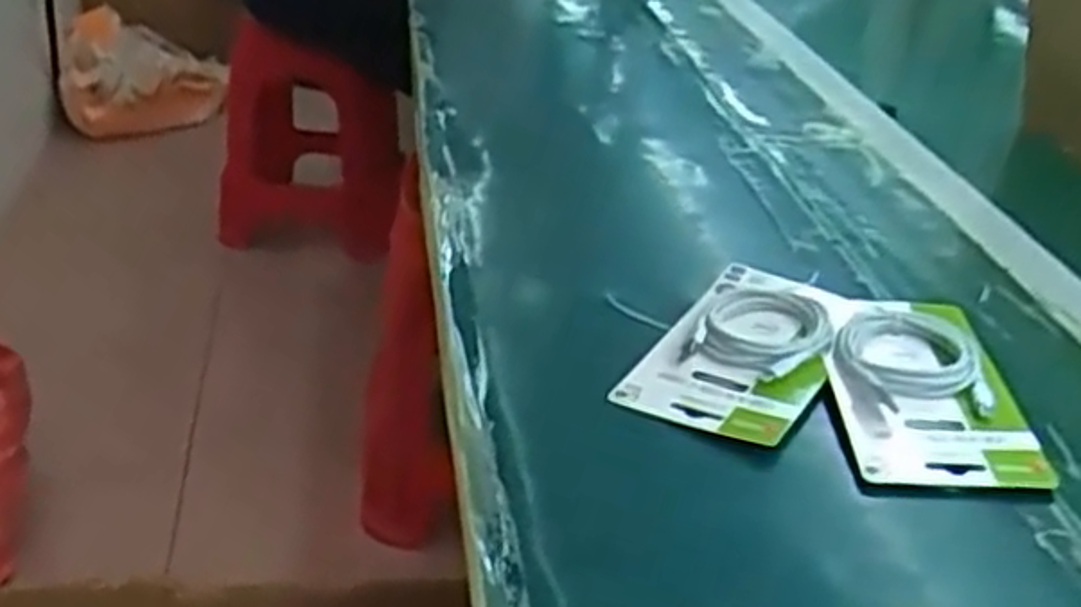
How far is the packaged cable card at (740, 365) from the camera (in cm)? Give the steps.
Opposite edges: (608, 400), (843, 300)
True size: about 15.3 cm
Apparent size = sqrt((843 - 608)^2 + (400 - 300)^2) = 255 px
Focal length: about 1140 px
Distance from the camera = focal length * true size / apparent size = 1140 * 15.3 / 255 = 68.4 cm
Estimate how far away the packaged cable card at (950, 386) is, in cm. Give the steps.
Opposite edges: (848, 302), (1056, 487)
True size: about 15.9 cm
Apparent size = sqrt((1056 - 848)^2 + (487 - 302)^2) = 278 px
Distance from the camera = focal length * true size / apparent size = 1140 * 15.9 / 278 = 65.2 cm
